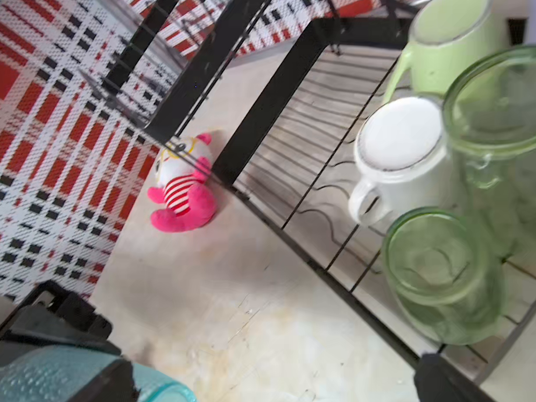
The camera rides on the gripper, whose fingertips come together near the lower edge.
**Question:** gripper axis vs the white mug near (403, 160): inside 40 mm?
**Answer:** no

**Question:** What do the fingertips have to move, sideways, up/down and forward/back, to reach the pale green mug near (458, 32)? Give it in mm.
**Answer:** right by 144, then up by 105, then forward by 206

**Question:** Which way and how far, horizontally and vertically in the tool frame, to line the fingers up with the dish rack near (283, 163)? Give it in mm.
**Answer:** right by 13, then down by 52

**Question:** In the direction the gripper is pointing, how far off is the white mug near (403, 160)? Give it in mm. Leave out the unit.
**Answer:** 176

